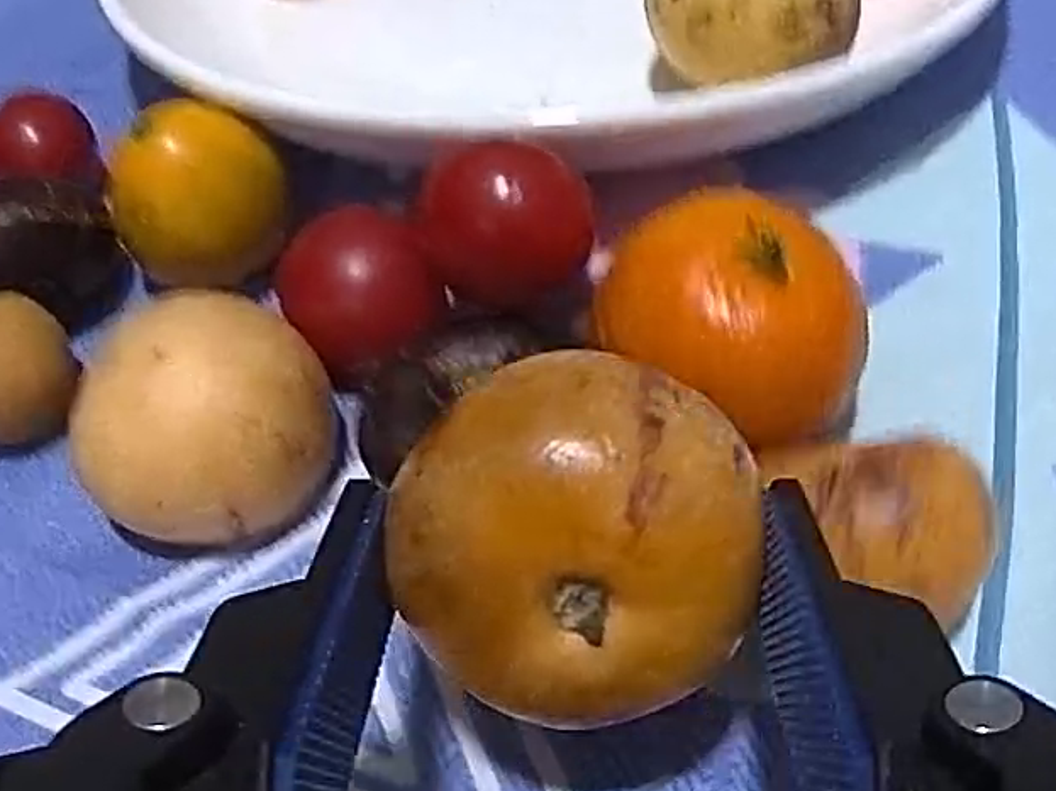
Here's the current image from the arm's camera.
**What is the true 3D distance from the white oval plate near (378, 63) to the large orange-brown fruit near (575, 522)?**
Straight line: 17.4 centimeters.

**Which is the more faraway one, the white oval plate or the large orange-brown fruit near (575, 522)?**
The white oval plate is more distant.

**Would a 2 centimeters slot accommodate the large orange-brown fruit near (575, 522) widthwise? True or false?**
False

